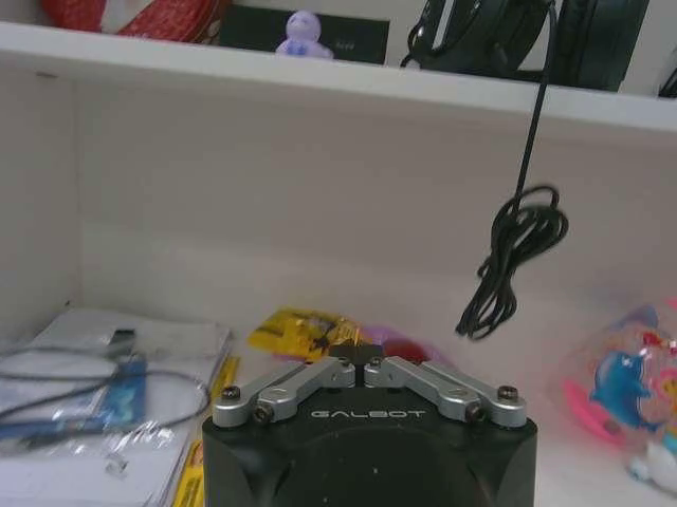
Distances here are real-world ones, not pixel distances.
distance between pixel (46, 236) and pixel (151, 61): 34.5 cm
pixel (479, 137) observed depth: 47.8 cm
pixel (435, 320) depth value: 54.6 cm
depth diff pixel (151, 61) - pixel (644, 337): -14.0 cm
